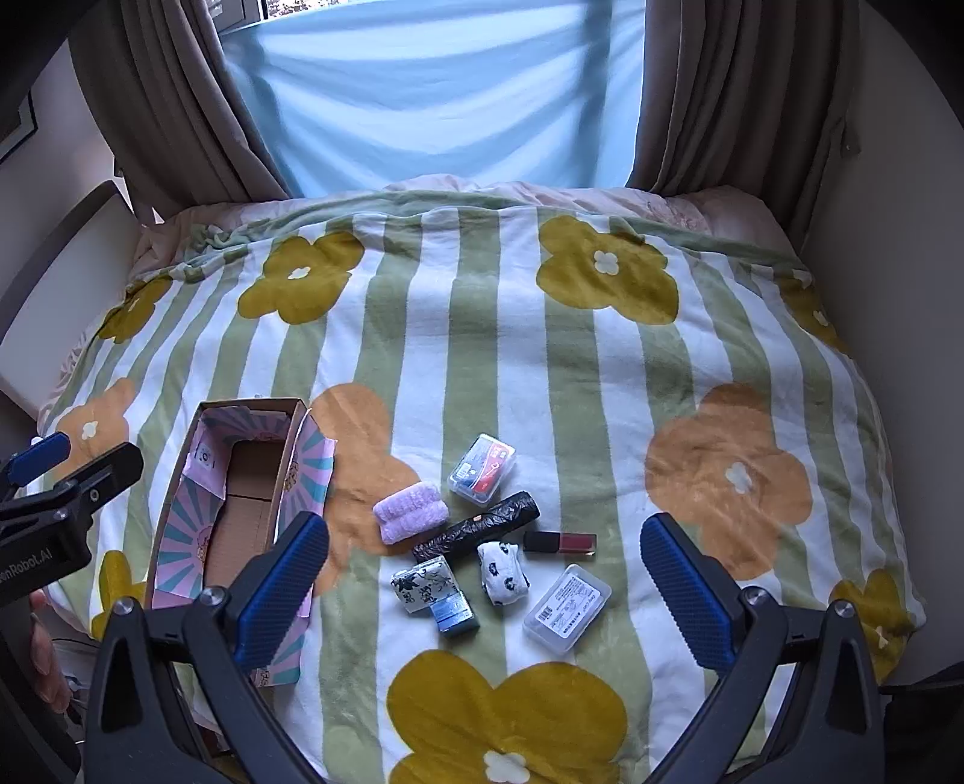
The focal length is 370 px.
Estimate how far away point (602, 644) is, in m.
0.322
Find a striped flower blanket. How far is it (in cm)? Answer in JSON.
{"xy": [543, 374], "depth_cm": 50.2}
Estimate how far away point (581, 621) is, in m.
0.317
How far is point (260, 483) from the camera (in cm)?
42.5
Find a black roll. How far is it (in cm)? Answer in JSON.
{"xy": [476, 526], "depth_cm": 39.3}
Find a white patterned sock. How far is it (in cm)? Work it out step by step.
Position in the image: (502, 572)
Edge pixels: (481, 578), (521, 566)
Size in the image = sqrt((521 - 481)**2 + (578 - 566)**2) = 42 px
Real size ~ 4.3 cm
Distance from the camera = focal length * real size / size in the image = 370 * 4.3 / 42 = 37.9 cm
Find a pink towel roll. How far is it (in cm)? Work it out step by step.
Position in the image: (411, 514)
Edge pixels: (401, 489), (418, 534)
Size in the image = sqrt((418 - 401)**2 + (534 - 489)**2) = 48 px
Real size ~ 5.2 cm
Distance from the camera = focal length * real size / size in the image = 370 * 5.2 / 48 = 40.1 cm
